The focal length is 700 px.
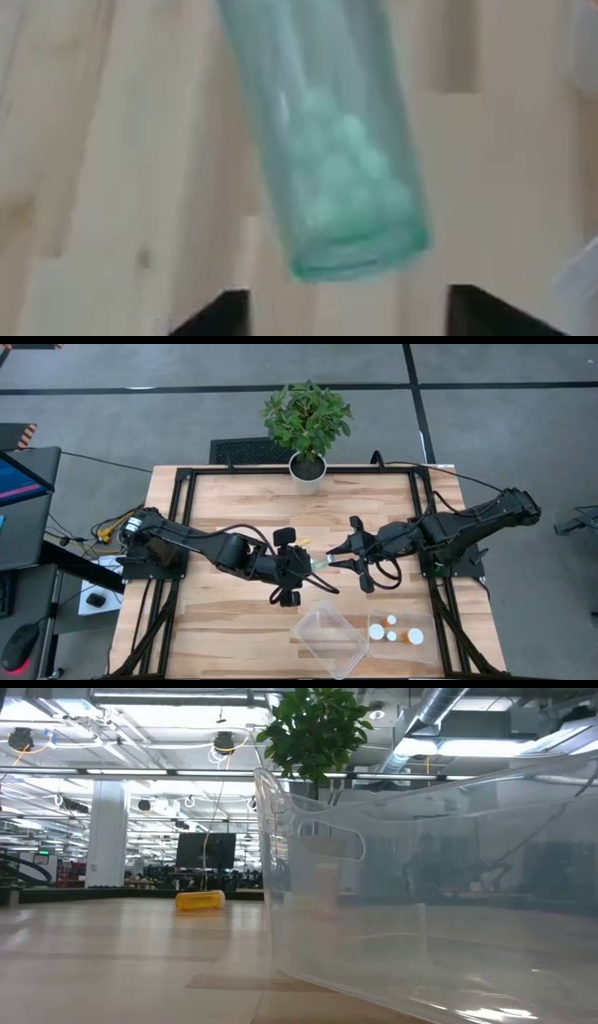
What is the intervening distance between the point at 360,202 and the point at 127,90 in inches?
14.72

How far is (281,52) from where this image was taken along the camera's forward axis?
0.10 metres

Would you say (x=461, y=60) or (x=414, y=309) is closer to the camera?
(x=414, y=309)

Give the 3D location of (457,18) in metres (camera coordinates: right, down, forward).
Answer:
(0.097, -0.092, 0.435)

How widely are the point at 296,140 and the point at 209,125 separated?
1.094ft

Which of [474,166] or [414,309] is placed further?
[474,166]

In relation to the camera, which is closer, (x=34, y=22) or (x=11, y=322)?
(x=11, y=322)

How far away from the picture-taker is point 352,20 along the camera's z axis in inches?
3.84

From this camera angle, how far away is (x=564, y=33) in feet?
1.37

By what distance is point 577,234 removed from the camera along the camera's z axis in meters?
0.37

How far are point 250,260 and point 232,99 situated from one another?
10.7 centimetres

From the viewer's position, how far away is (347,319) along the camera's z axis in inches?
14.43

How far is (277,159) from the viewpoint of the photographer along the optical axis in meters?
0.11

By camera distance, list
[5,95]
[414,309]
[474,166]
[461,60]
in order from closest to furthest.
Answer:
1. [414,309]
2. [474,166]
3. [461,60]
4. [5,95]

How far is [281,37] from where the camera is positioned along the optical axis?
0.320ft

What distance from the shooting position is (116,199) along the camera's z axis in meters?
0.42

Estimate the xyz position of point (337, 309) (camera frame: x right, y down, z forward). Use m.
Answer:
(0.020, 0.076, 0.370)

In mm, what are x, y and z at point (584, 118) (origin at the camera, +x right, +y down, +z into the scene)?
(159, -27, 393)

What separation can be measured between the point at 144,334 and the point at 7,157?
15.9cm

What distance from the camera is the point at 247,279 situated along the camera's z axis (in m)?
0.39

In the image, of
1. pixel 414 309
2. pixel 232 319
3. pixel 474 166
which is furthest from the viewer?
pixel 474 166

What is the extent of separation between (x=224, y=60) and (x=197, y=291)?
0.15 m

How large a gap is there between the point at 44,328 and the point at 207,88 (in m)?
0.18
